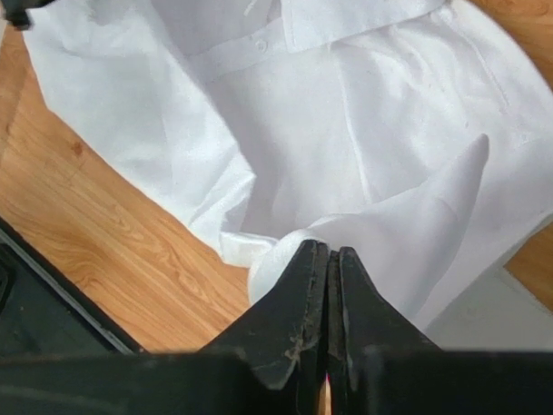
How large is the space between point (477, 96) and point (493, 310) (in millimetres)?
129

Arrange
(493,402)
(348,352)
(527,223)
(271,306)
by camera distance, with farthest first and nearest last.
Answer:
(527,223)
(271,306)
(348,352)
(493,402)

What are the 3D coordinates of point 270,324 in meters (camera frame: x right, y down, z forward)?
(-0.001, 0.018, 0.093)

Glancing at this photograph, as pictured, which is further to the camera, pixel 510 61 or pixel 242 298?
pixel 242 298

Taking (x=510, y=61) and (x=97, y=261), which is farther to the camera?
(x=97, y=261)

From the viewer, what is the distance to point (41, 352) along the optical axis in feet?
1.98

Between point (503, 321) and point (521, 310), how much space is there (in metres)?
0.01

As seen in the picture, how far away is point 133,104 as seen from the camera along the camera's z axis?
0.39 m

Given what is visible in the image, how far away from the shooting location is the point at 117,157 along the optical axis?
40.8 centimetres

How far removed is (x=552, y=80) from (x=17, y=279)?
549mm

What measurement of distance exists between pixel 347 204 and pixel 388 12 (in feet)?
0.43

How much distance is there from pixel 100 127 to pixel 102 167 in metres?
0.18

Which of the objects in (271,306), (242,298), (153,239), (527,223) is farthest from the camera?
(153,239)

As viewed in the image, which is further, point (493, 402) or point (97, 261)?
point (97, 261)

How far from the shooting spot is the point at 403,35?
377 mm

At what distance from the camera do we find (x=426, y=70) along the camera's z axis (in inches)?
14.41

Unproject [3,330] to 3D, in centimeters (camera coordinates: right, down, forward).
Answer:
(-28.4, 12.8, 64.4)

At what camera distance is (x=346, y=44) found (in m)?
0.40

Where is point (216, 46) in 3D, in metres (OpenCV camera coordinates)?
(-0.043, -0.120, 0.438)

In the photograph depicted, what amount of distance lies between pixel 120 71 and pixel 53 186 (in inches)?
10.62

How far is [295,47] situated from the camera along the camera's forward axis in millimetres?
417

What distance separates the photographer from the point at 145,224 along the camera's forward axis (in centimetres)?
53.4

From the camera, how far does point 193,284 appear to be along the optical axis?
49.4 centimetres
